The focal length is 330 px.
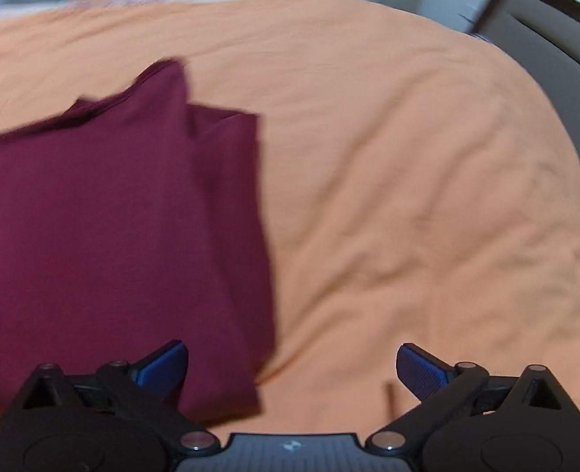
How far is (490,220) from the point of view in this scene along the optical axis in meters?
0.230

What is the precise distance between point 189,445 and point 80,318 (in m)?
0.121

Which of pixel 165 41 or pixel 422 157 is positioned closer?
pixel 422 157

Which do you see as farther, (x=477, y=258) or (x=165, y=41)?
(x=165, y=41)

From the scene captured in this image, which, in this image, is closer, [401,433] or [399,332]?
[401,433]

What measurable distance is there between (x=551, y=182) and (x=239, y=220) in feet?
1.103

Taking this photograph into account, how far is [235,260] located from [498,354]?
0.180 meters

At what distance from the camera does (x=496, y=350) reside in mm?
178

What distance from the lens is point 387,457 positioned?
49 mm

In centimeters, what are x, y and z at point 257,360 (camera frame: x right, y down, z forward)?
(-1.6, 5.9, 14.9)

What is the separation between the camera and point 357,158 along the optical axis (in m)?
0.248

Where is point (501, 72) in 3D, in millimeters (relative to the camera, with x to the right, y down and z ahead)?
(337, -278, 401)

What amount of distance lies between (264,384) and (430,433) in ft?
0.345

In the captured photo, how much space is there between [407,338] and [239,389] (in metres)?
0.103

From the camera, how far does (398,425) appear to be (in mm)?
58

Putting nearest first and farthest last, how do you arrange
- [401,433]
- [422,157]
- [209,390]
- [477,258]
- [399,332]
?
[401,433] → [209,390] → [399,332] → [477,258] → [422,157]

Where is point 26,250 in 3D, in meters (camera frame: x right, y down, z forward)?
(-0.159, 0.003, 0.150)

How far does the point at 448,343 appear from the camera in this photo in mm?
182

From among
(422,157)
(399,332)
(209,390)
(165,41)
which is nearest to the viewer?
(209,390)

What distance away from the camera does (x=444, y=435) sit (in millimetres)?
51

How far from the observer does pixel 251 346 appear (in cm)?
14.9

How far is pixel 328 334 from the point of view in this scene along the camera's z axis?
0.170 meters

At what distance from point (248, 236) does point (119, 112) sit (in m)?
0.163
